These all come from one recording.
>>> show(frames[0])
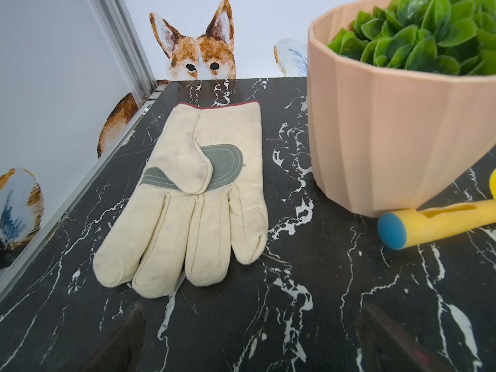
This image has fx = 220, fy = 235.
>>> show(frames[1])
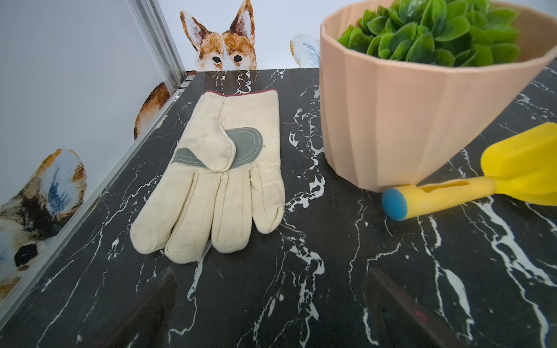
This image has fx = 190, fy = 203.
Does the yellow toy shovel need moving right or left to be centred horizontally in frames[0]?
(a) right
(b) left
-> (b) left
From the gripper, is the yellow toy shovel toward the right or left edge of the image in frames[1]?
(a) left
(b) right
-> (b) right
